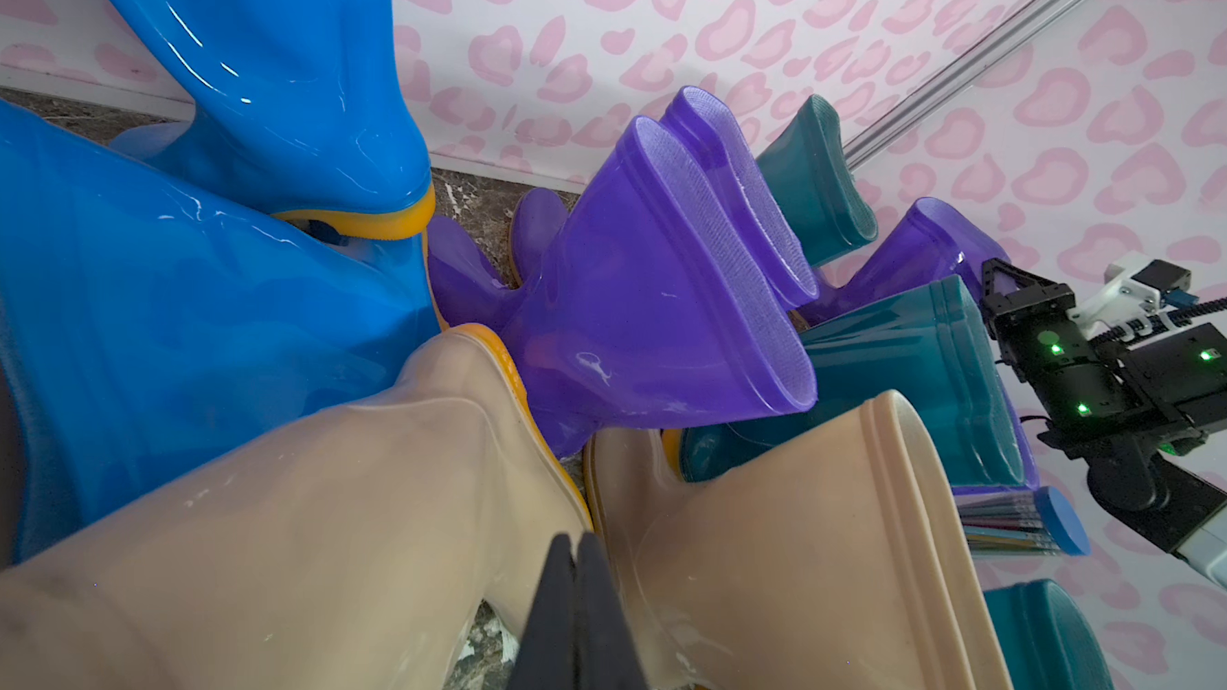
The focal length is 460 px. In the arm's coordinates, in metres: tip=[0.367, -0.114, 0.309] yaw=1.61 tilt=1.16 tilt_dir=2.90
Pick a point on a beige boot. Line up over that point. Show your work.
Beige boot: at (797, 583)
Where the gripper would land: (425, 593)
Gap right in the image: about 0.208 m
Gap up in the image: about 0.010 m
Image right, in the arm's axes = (cos(yaw), sin(yaw)) = (cos(1.61), sin(1.61)) = (-0.039, 0.999)
Image up, in the arm's axes = (-sin(yaw), cos(yaw)) = (-0.999, -0.039)
Move = gap right * image right + gap up * image up = 0.208 * (-0.039, 0.999) + 0.010 * (-0.999, -0.039) = (-0.018, 0.207) m
Goal = tip + move = (0.367, -0.114) + (-0.018, 0.207) = (0.349, 0.093) m
Length of the move = sqrt((-0.018)^2 + 0.207^2) = 0.208 m
Lined up to begin with (within 0.02 m)? 0.208 >= 0.02, so no
